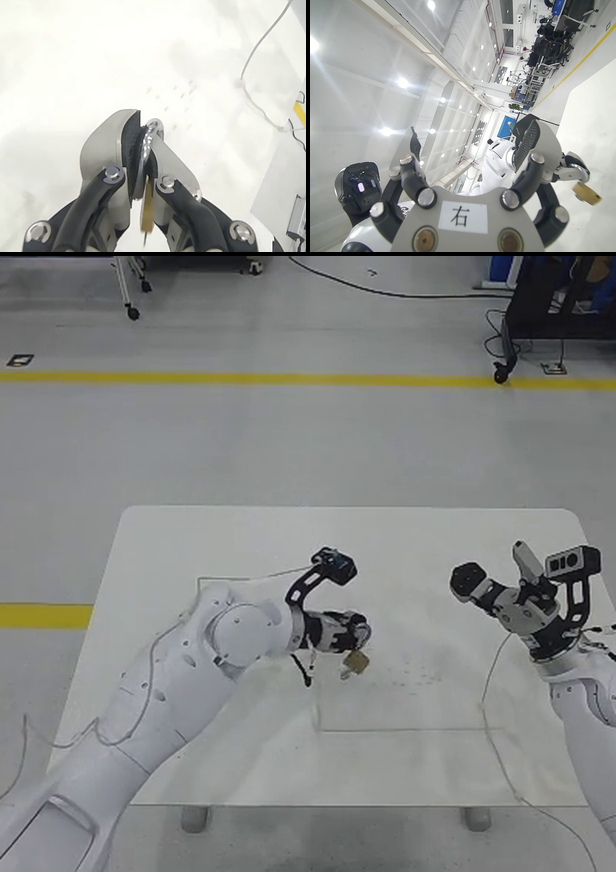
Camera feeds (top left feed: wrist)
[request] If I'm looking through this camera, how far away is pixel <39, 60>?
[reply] About 19.1 centimetres.
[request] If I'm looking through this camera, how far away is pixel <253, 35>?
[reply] About 36.2 centimetres.
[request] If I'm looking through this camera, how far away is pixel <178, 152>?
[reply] About 25.7 centimetres.
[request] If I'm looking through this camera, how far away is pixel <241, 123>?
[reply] About 32.4 centimetres.
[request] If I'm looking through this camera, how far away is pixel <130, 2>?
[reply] About 24.6 centimetres.
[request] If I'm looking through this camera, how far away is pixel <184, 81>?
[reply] About 27.4 centimetres.
